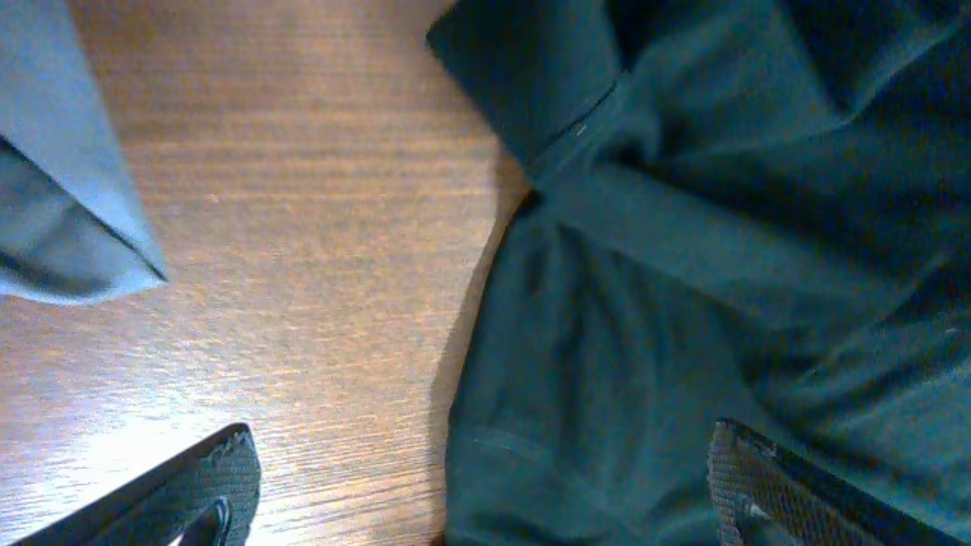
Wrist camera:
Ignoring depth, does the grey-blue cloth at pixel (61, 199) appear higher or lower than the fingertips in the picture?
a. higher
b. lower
a. higher
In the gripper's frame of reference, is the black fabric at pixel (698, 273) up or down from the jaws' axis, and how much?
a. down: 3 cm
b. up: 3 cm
a. down: 3 cm
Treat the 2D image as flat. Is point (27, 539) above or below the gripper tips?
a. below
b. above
a. below
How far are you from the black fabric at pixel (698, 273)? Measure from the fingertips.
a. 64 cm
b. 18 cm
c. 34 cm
b. 18 cm
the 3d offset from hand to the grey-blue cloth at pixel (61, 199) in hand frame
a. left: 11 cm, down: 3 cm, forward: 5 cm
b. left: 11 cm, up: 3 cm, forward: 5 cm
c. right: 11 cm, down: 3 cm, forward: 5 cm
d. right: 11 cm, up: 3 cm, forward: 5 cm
b. left: 11 cm, up: 3 cm, forward: 5 cm
